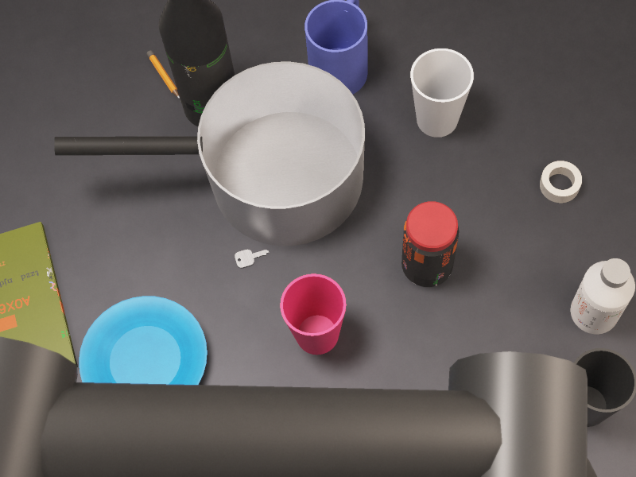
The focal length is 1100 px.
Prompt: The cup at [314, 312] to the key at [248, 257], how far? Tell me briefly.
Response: Around 0.11 meters, point to point.

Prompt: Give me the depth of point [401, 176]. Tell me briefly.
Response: 1.41 meters or so.

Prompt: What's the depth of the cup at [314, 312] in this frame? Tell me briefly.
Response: Roughly 1.32 meters from the viewpoint.

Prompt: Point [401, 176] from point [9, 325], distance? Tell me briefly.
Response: Just about 0.52 meters.

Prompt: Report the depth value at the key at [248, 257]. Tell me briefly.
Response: Maybe 1.37 meters.

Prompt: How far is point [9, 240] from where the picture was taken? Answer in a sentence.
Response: I'd estimate 1.38 meters.

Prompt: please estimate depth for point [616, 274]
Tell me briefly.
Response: Estimated at 1.20 meters.

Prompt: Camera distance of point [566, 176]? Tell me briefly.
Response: Maybe 1.40 meters.

